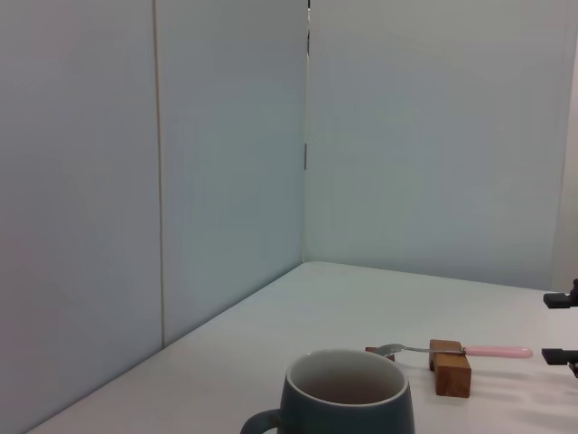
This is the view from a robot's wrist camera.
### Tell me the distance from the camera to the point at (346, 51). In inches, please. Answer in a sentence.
The point at (346, 51) has a depth from the camera of 35.2 inches.

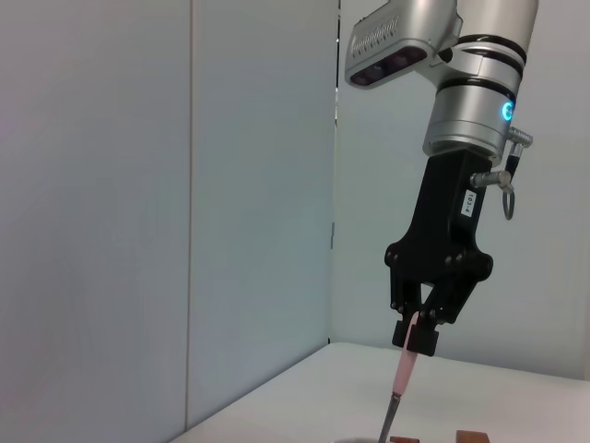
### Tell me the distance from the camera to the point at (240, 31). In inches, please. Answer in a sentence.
The point at (240, 31) has a depth from the camera of 26.6 inches.

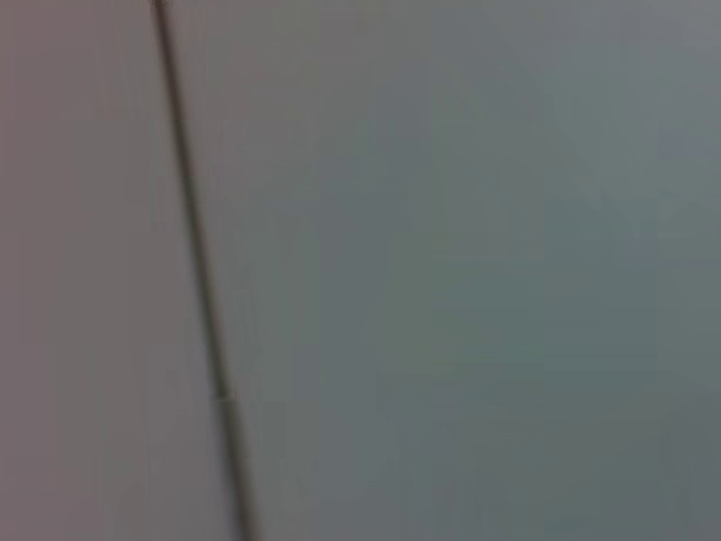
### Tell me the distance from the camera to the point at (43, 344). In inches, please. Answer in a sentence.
The point at (43, 344) has a depth from the camera of 11.5 inches.

